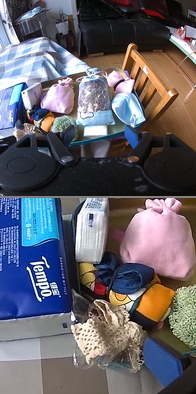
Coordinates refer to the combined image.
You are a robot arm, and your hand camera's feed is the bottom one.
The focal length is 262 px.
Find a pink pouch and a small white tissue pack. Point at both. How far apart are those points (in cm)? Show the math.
Pink pouch: pixel (159, 245), depth: about 25.2 cm
Small white tissue pack: pixel (92, 229), depth: about 23.7 cm
Offset across the image: about 7.0 cm
Depth offset = 25.2 - 23.7 = 1.5 cm
Distance = sqrt(offset across the image^2 + depth offset^2) = sqrt(7.0^2 + 1.5^2) = 7.2 cm
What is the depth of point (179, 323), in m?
0.223
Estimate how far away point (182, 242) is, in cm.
25.3
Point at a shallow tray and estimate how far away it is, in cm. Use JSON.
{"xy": [194, 199], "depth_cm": 31.5}
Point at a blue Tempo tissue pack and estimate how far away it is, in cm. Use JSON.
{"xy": [19, 260], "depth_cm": 23.3}
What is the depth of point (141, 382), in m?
0.234
